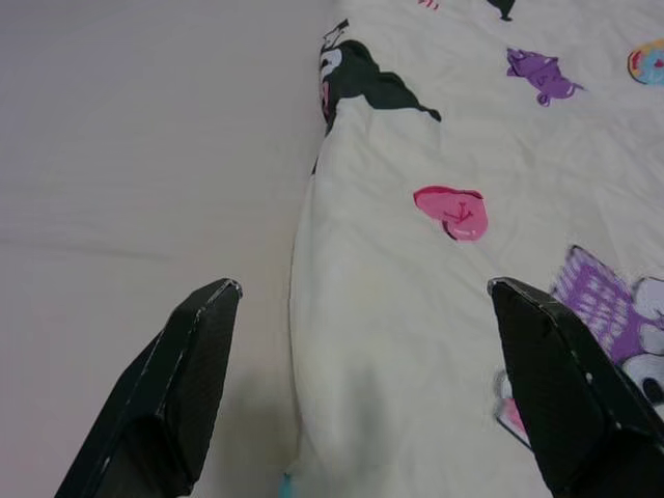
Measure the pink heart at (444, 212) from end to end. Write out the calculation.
Real size ≈ 6.2 cm
Edges: (419, 208), (487, 219)
Size in pixels = √((487 − 419)² + (219 − 208)²) = 69 px
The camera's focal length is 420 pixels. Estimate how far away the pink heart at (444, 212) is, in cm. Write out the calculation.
Depth = focal length × real size / size in pixels = 420 × 6.2 / 69 = 37.7 cm
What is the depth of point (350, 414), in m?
0.272
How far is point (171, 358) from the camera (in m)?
0.074
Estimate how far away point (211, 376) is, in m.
0.089
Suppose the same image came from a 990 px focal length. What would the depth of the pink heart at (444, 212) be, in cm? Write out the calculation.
Depth = focal length × real size / size in pixels = 990 × 6.2 / 69 = 89.0 cm
